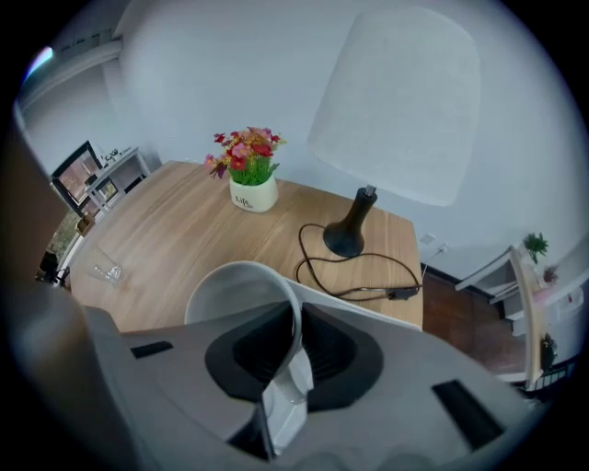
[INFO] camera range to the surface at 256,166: 26.4 cm.
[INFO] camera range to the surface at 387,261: 27.9 cm.
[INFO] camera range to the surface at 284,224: 32.5 cm.
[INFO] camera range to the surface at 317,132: 12.1 cm.
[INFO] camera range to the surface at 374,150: 8.6 cm.
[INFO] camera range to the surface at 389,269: 26.8 cm.
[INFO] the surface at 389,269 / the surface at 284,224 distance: 26.1 cm.
